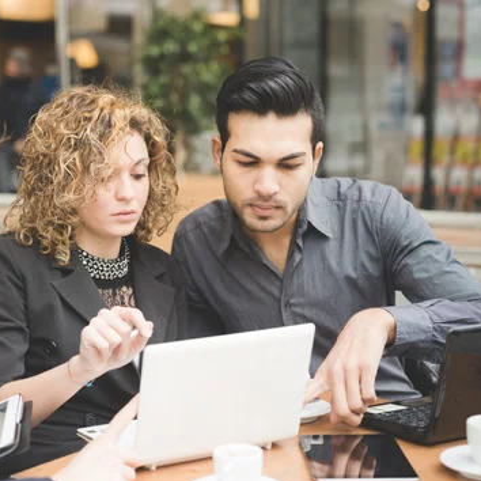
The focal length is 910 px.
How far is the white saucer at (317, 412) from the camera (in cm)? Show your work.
Edges: (300, 419), (330, 404)
Actual size: about 7.0 cm
Size in the image = sqrt((330 - 300)^2 + (419 - 404)^2) = 34 px
Depth = focal length * actual size / size in the image = 910 * 7.0 / 34 = 187.4 cm
